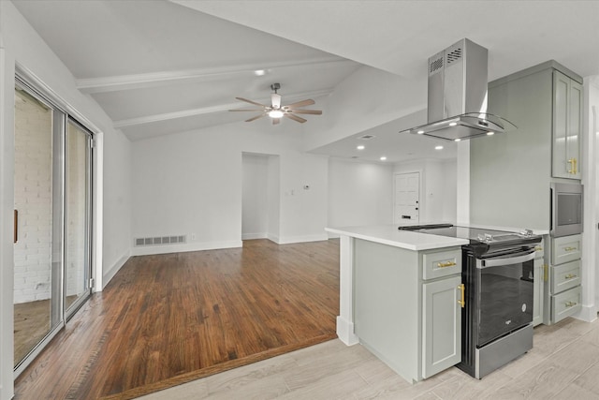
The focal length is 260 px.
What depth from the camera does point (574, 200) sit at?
2.46 m

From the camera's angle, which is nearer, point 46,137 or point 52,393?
point 52,393

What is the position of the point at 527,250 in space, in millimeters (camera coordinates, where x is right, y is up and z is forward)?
(1675, -371, 1925)

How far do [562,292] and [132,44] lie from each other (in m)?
4.34

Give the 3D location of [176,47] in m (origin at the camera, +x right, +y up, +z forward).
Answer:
(-1.09, 1.35, 2.32)

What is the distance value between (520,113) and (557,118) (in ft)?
0.86

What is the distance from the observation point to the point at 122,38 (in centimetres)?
204

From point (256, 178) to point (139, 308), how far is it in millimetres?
4836

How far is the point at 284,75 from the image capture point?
357 cm

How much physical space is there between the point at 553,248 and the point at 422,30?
218cm

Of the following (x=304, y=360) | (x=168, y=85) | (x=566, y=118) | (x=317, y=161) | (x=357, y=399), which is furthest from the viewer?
(x=317, y=161)

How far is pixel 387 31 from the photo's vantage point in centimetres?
186

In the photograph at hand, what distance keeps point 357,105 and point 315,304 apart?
325 centimetres

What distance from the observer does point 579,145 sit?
8.32 feet

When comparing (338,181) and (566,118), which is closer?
(566,118)

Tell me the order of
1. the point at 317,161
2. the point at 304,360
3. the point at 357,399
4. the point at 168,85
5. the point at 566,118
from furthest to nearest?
1. the point at 317,161
2. the point at 168,85
3. the point at 566,118
4. the point at 304,360
5. the point at 357,399

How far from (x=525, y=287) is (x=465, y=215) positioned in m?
1.01

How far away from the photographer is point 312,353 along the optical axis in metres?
1.99

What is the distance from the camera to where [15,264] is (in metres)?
1.81

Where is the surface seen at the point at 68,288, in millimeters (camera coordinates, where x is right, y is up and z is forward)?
(-2293, -874, 2604)

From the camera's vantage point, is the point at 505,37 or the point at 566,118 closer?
the point at 505,37

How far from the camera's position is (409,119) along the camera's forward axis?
3.58 m

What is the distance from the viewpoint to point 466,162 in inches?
113
